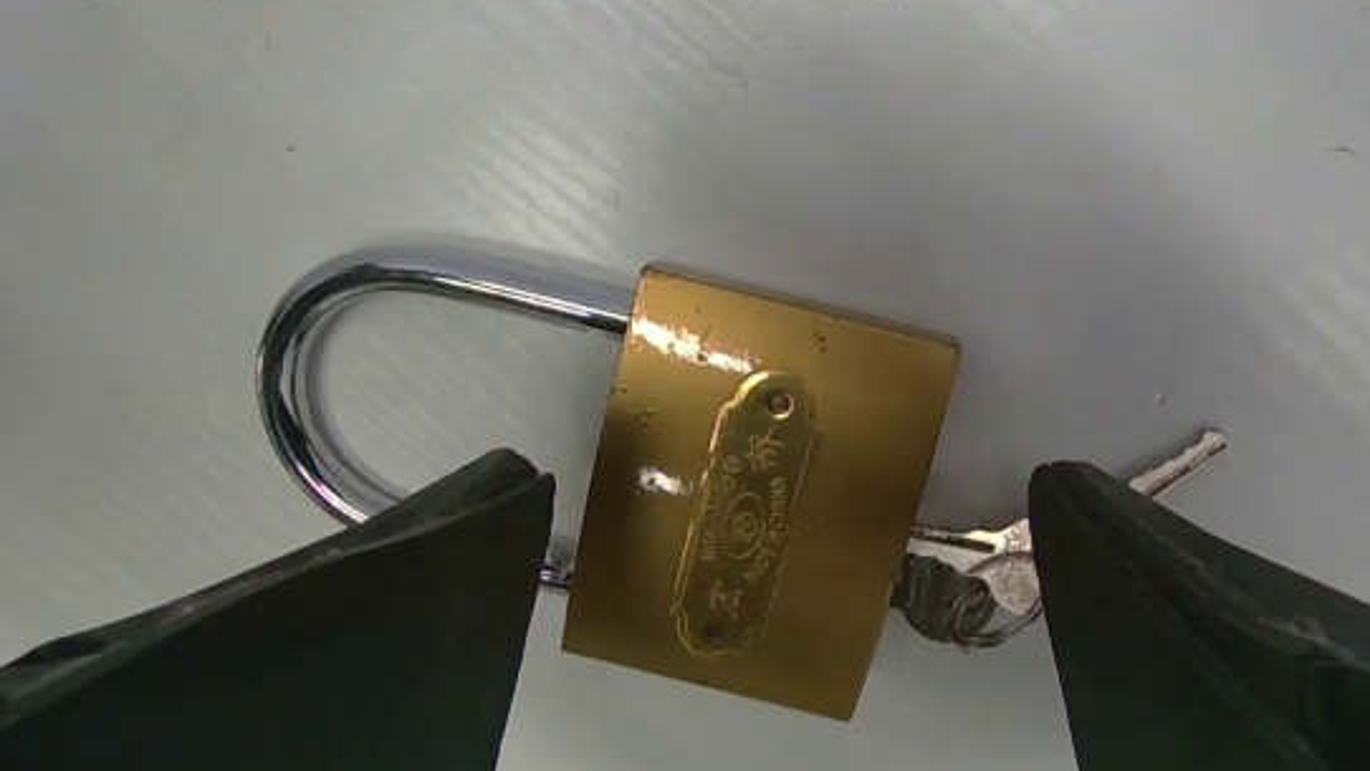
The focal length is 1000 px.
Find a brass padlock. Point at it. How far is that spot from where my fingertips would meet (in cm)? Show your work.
Where the fingertips would meet: pixel (785, 470), depth ≈ 14.9 cm
Brass padlock: pixel (772, 428), depth ≈ 15.2 cm
Ahead = object depth - fingertip depth = 15.2 - 14.9 = 0.3 cm
Right of the fingertips ≈ -0.2 cm
Down from the fingertips ≈ -0.6 cm
Total distance = √(ahead² + right² + down²) = √(0.3² + (-0.2)² + (-0.6)²) = 0.7 cm
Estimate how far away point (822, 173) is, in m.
0.155
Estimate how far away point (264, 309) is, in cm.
16.6
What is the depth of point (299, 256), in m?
0.163
